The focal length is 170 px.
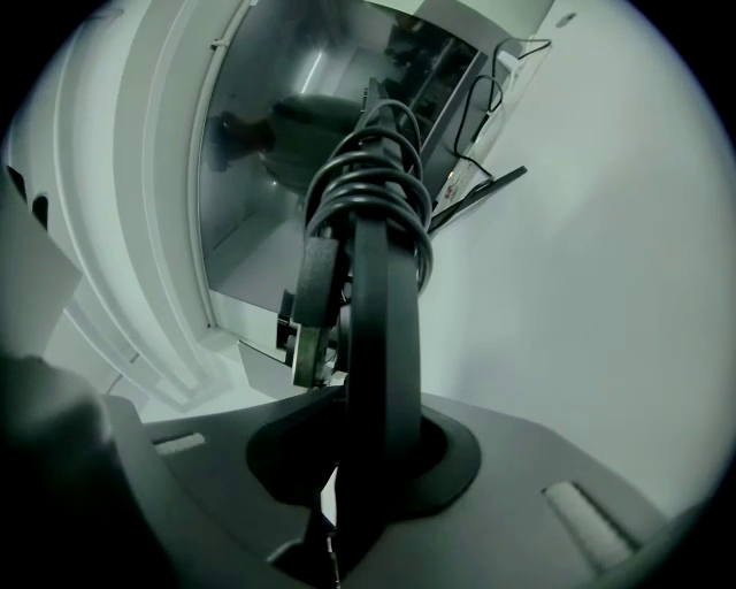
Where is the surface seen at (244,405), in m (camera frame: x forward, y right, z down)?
(1.385, -1.281, 1.129)

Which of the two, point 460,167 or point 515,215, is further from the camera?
point 460,167

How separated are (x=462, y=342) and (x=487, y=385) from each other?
5.9 centimetres

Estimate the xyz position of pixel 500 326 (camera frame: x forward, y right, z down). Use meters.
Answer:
(0.143, 0.128, 0.029)

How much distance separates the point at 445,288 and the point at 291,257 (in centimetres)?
27.3

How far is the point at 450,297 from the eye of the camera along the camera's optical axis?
0.23 meters

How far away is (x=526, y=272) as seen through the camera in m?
0.13

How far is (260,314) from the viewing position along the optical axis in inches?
41.81

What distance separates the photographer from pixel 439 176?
0.31 metres

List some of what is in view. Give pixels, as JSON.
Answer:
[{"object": "coiled cable", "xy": [374, 161]}]

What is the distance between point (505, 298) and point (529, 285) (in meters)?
0.03

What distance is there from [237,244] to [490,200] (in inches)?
17.37

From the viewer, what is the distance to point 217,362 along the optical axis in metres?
1.16

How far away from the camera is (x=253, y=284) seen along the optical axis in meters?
0.35

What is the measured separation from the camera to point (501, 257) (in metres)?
0.16

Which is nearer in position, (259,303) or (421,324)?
(421,324)

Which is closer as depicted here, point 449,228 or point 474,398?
point 474,398

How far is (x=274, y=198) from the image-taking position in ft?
0.78
